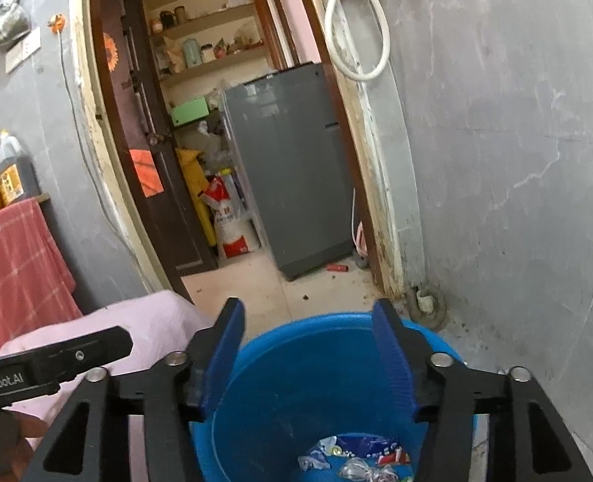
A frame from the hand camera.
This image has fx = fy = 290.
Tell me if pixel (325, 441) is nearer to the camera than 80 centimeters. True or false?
True.

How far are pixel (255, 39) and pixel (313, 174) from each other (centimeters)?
134.6 centimeters.

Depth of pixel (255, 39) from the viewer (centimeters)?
165.9 centimeters.

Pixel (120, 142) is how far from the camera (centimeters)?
68.7 centimeters.

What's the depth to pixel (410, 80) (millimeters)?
605 millimeters.

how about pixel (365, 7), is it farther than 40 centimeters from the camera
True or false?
True.

